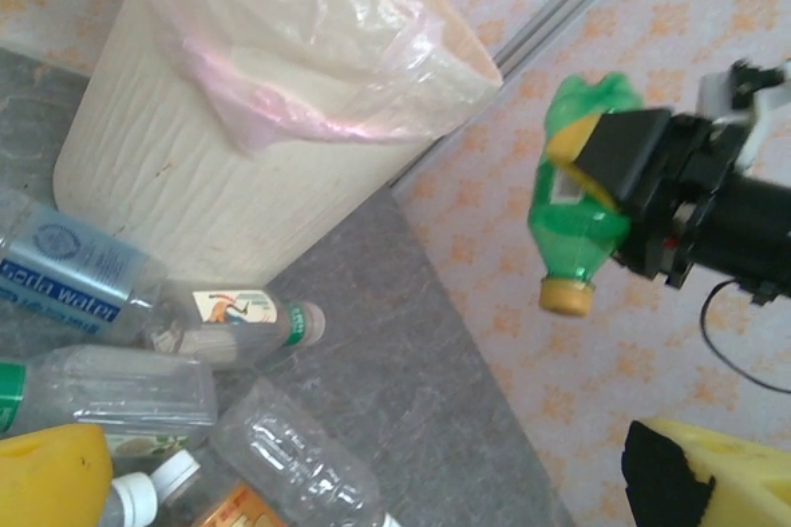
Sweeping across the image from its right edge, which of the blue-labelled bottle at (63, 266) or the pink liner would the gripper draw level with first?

The pink liner

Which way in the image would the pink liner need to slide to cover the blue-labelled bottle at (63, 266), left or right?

Left

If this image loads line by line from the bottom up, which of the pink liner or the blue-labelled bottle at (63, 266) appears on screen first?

The blue-labelled bottle

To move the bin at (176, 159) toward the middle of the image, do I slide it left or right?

Right

